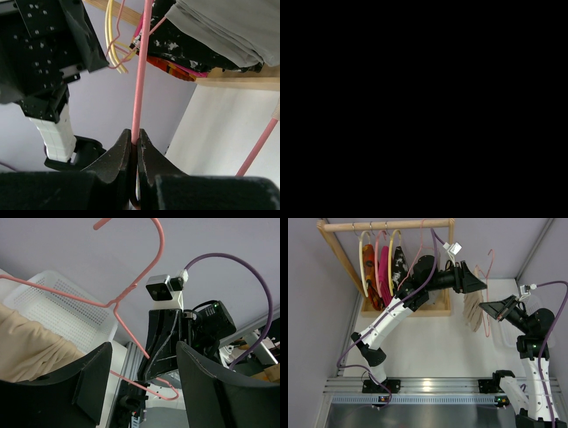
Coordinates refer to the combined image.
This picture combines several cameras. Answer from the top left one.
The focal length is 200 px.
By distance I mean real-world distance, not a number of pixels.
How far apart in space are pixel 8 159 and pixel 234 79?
0.912 metres

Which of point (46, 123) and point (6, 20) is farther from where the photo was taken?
point (46, 123)

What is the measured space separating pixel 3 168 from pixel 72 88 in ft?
1.406

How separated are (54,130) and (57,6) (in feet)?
0.827

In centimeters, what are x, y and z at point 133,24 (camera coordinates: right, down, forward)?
(-2.4, -29.4, 73.1)

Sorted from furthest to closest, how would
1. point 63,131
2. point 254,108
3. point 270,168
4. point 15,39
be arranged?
point 254,108 → point 270,168 → point 63,131 → point 15,39

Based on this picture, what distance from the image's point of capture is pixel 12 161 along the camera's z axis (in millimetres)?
829

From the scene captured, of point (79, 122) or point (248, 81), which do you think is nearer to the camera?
point (248, 81)

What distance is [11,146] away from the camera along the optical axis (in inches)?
32.34

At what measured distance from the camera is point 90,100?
2.885ft

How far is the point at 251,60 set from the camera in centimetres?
43.6

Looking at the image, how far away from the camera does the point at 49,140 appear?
16.63 inches

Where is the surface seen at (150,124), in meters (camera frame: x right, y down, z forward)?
(0.049, 0.092, 0.969)

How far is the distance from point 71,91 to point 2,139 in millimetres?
335

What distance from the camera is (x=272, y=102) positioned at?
53.4cm

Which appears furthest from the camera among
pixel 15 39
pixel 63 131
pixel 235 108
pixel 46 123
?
pixel 235 108

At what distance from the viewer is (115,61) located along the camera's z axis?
50.6cm

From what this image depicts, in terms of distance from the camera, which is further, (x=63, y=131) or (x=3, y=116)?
(x=3, y=116)

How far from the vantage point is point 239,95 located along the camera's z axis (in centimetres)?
65.1

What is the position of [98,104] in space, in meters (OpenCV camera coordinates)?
(-0.184, -0.003, 0.890)

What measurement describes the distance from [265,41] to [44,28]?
1.335 ft

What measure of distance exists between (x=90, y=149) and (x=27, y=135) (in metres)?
0.458

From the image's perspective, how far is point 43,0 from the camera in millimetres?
198
